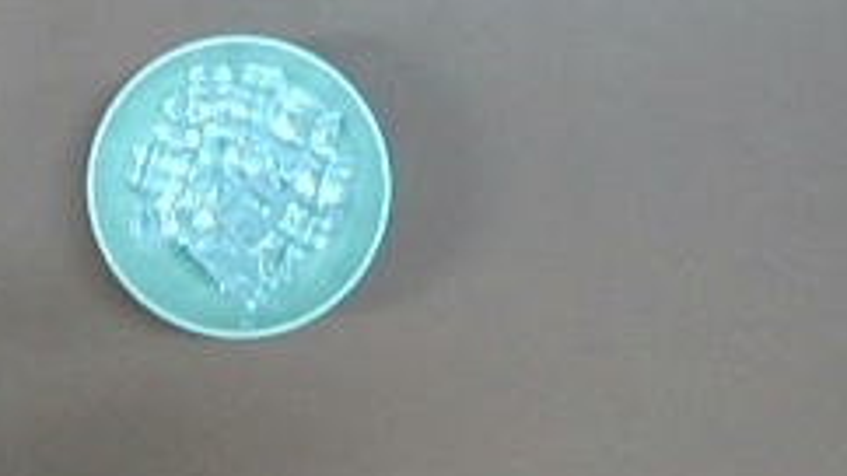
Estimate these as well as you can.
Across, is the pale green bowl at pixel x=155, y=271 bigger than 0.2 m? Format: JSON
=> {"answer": false}
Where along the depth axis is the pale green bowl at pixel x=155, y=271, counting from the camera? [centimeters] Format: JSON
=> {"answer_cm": 62}
